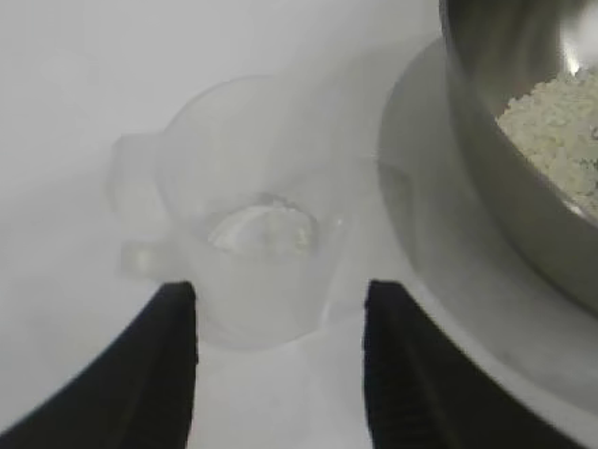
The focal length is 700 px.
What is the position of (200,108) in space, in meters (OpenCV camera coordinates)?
(-0.046, -0.054, 0.323)

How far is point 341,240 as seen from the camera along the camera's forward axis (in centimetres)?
29.0

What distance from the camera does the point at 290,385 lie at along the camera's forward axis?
25.7 cm

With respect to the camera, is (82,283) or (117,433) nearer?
(117,433)

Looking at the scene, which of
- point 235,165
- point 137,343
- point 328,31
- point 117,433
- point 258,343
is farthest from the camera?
point 328,31

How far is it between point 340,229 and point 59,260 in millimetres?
114

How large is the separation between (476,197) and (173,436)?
22.6cm

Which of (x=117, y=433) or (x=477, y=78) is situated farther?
(x=477, y=78)

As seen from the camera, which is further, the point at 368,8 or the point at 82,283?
the point at 368,8

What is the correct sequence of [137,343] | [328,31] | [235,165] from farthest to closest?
[328,31]
[235,165]
[137,343]

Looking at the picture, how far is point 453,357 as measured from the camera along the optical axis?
0.318 feet

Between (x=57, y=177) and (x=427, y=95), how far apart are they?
17.4cm

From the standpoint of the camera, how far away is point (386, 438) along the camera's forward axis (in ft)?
0.354

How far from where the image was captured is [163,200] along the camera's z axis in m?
0.296

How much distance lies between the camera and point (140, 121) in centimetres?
31.8

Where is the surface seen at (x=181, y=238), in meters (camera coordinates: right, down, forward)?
(-0.048, 0.006, 0.287)

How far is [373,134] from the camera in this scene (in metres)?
0.320

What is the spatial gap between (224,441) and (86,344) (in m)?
0.063

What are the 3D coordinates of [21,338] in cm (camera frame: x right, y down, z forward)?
(-10.2, 4.2, 26.1)

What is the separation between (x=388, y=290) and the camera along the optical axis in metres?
0.120

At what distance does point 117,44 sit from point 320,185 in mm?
130

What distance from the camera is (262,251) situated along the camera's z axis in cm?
28.5
